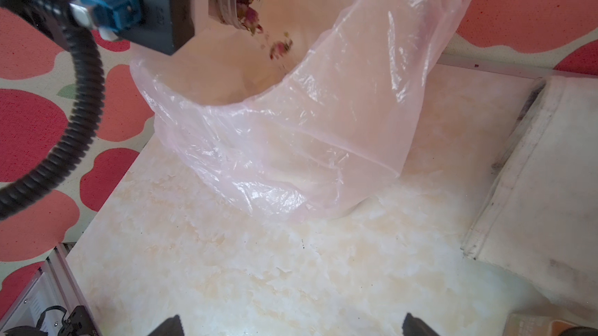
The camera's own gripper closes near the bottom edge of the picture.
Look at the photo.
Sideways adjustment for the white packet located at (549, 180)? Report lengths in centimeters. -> Right by 25.4 cm.
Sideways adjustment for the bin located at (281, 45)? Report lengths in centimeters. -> Left by 1.6 cm.
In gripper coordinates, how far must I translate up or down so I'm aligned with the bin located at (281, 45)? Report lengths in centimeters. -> Up by 12.2 cm.
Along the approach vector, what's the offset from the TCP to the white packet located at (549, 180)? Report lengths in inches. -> 6.0 in.
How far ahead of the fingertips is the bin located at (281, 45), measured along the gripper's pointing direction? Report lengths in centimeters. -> 30.3 cm.
